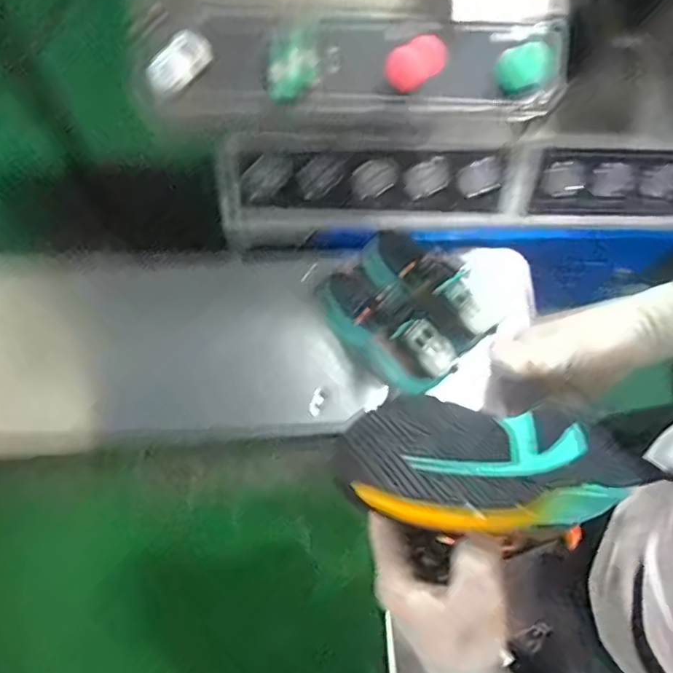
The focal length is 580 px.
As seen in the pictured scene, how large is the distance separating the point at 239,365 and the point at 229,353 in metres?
0.023

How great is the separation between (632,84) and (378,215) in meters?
0.375

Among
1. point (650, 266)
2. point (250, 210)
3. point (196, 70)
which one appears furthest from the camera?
point (650, 266)

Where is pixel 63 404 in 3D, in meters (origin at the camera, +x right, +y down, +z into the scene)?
(-0.361, 0.090, 0.758)

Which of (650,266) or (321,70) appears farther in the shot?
(650,266)

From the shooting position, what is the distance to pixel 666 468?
1.730ft

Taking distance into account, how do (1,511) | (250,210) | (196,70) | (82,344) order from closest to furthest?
(196,70), (1,511), (82,344), (250,210)

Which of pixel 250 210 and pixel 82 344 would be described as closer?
pixel 82 344

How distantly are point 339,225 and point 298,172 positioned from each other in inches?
4.02

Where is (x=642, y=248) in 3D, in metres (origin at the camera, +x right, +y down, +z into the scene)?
(0.516, -0.150, 0.992)

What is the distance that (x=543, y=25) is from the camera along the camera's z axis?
0.586 metres

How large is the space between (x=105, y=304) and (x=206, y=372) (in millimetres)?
170

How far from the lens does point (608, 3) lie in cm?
73.5

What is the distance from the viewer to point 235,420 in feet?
2.760

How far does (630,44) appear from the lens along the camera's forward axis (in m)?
0.770

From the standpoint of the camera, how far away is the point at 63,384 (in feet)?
2.513

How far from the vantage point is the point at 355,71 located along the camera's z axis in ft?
1.886

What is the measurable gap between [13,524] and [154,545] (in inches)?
6.72

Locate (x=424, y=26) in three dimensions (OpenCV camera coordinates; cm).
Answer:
(8.5, -30.3, 57.1)

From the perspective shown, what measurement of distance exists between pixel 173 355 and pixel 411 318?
36.3 centimetres

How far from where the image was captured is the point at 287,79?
556 mm

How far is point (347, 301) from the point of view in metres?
0.787
